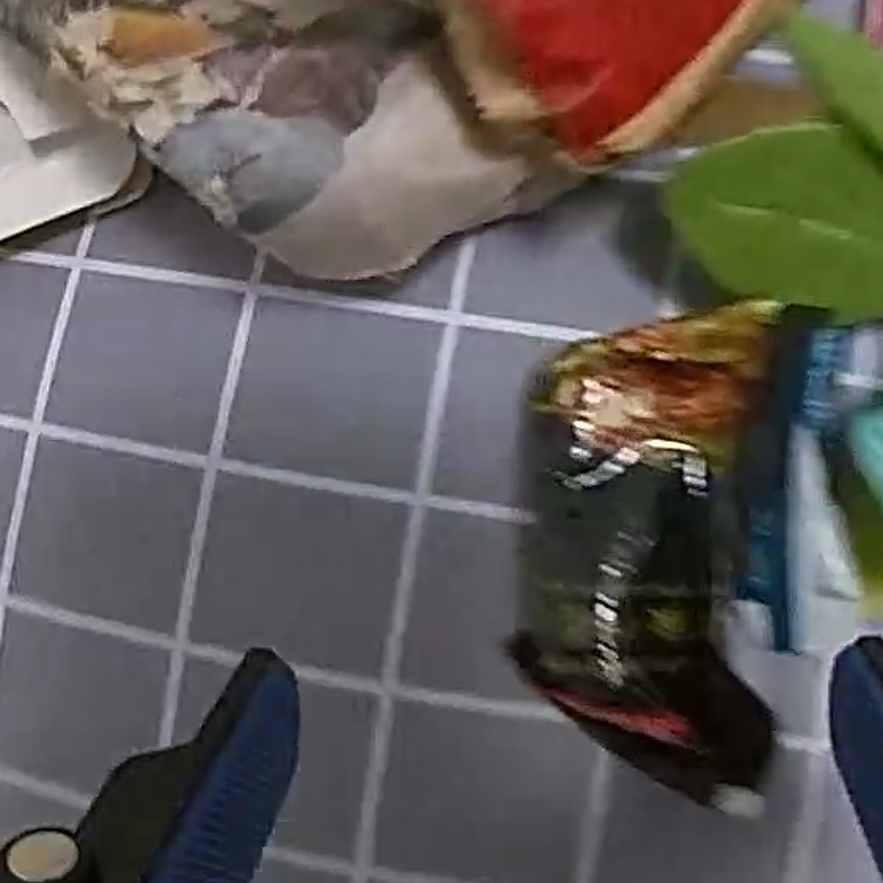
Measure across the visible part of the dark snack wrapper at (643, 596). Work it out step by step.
Real size ≈ 7.3 cm
Opposite edges: (640, 766), (650, 323)
Apparent size = √((650 − 640)² + (766 − 323)²) = 443 px
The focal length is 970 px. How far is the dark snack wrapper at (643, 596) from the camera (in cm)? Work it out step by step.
Distance from the camera = focal length × real size ÷ apparent size = 970 × 7.3 ÷ 443 = 16.0 cm
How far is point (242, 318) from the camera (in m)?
0.17
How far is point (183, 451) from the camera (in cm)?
16.6
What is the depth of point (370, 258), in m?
0.15
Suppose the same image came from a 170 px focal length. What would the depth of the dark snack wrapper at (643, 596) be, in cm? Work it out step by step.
Distance from the camera = focal length × real size ÷ apparent size = 170 × 7.3 ÷ 443 = 2.8 cm
